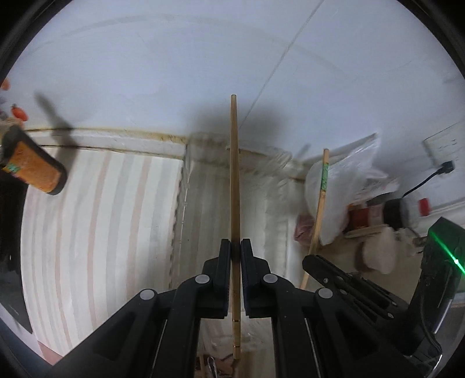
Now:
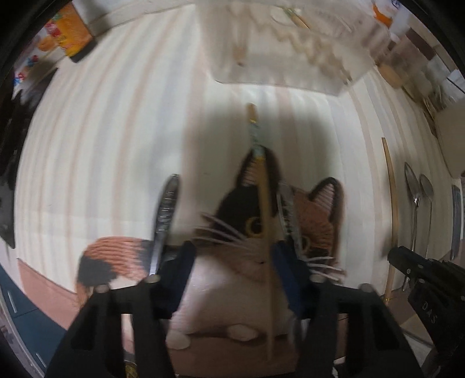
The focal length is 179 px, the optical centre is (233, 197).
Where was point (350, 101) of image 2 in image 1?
hidden
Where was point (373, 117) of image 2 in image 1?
hidden
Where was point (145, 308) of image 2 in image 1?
on the gripper
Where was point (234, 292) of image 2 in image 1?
out of view
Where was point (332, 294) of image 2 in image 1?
on the gripper
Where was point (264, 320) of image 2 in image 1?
out of view
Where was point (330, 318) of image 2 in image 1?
on the gripper
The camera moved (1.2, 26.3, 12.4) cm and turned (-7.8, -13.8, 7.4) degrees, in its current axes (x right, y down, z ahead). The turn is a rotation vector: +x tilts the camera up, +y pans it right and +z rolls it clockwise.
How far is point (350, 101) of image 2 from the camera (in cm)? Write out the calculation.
In image 1: hidden, so can't triangulate
Depth by eye ≈ 15.0 cm
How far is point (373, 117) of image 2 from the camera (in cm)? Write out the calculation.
In image 1: hidden, so can't triangulate
Depth by eye ≈ 14.9 cm
